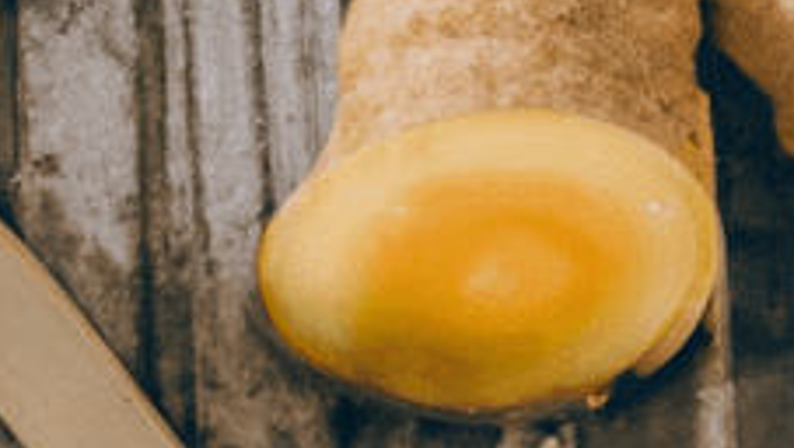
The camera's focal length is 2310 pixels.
Input: I want to know how far the cut ginger piece at pixel x=494, y=264 is from the camera. Answer in a sentence.
Output: The z-distance from the camera to the cut ginger piece at pixel x=494, y=264 is 24.3 centimetres.
Input: Depth estimate for the spot at pixel x=162, y=85, please. Answer in a sentence.
Output: The spot at pixel x=162, y=85 is at a depth of 26.0 centimetres.
Input: What's the distance to the spot at pixel x=501, y=390 from the camera position? Answer in a sentence.
Output: From the look of it, the spot at pixel x=501, y=390 is 25.1 centimetres from the camera.
Input: Is the spot at pixel x=704, y=404 less than 40 centimetres from the camera?
Output: yep
Input: What distance is there between the spot at pixel x=501, y=390 and the cut ginger piece at pixel x=494, y=264? Answer in a sentence.
Output: Going straight from the spot at pixel x=501, y=390 to the cut ginger piece at pixel x=494, y=264 covers 1.6 centimetres.
Input: I'd like the distance from the camera to the spot at pixel x=578, y=19. Answer in a sentence.
Output: Along the camera's viewing axis, the spot at pixel x=578, y=19 is 23.6 centimetres out.
